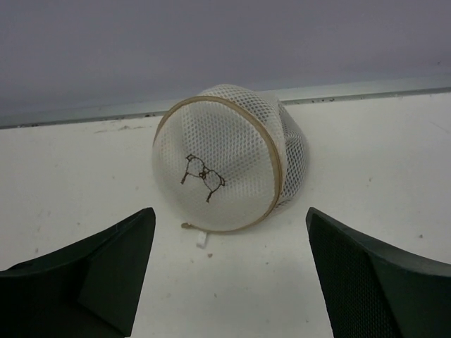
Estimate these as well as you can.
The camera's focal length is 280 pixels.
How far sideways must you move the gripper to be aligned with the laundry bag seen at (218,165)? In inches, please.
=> 0.5 inches to the left
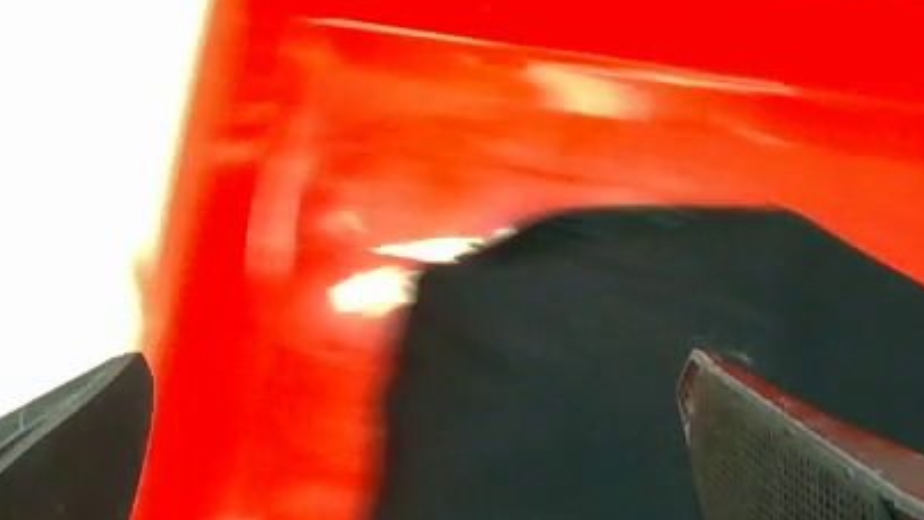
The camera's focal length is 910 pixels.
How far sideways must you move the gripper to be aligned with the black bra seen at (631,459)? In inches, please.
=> 2.9 inches to the right
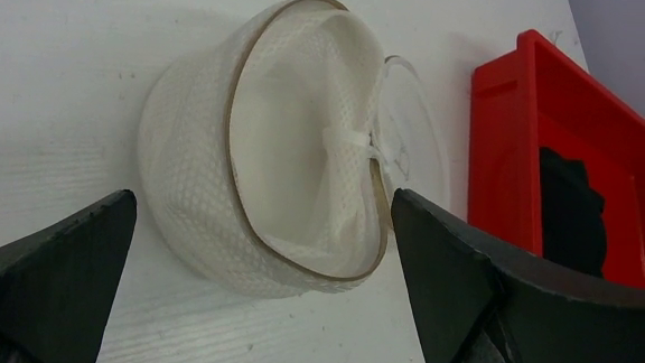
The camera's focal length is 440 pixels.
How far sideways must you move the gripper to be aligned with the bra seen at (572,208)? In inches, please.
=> 11.8 inches to the right
